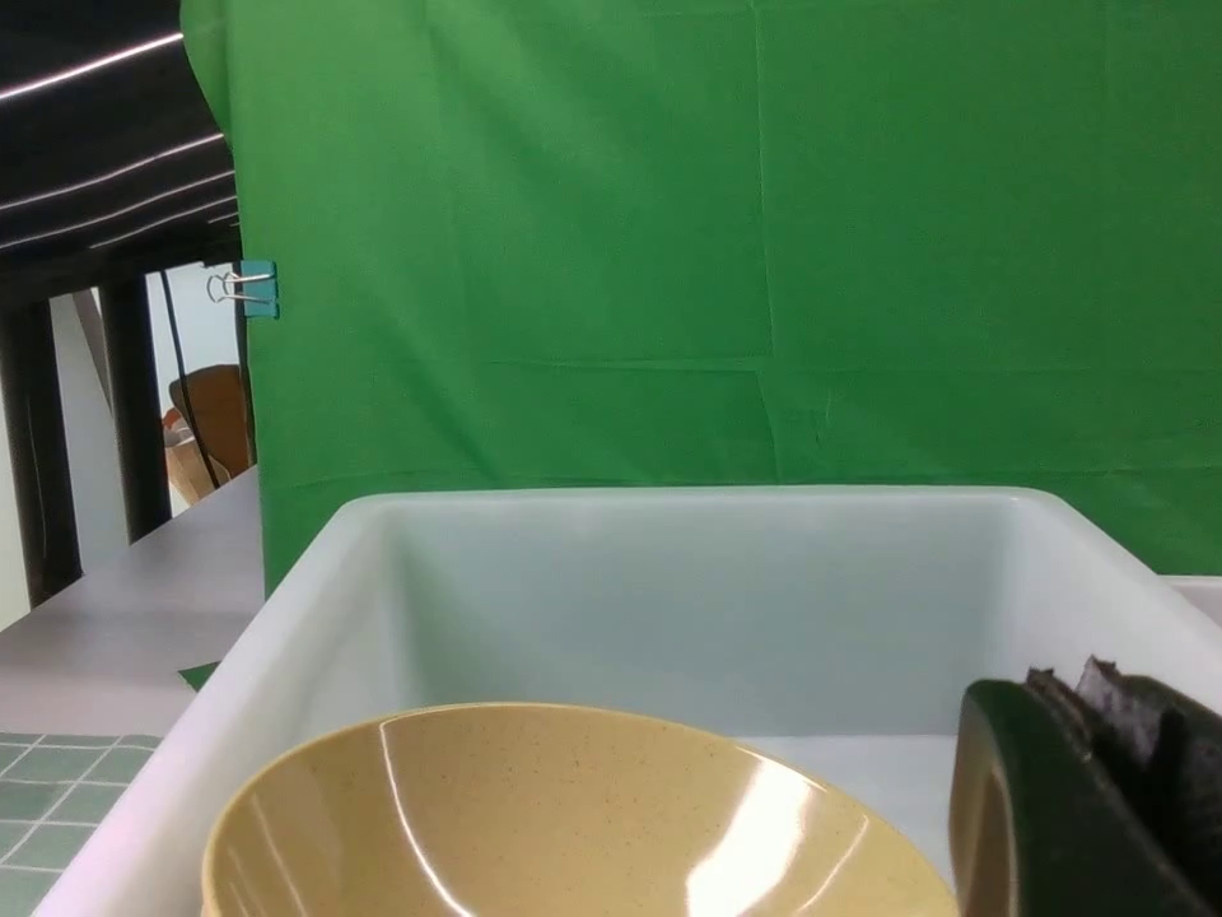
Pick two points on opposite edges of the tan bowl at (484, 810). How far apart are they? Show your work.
True size: about 21.2 cm
Edges: (225, 810), (866, 810)
Apparent size = 866 - 225 = 641 px
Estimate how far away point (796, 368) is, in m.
0.674
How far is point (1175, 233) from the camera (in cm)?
63.1
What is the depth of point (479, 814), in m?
0.426
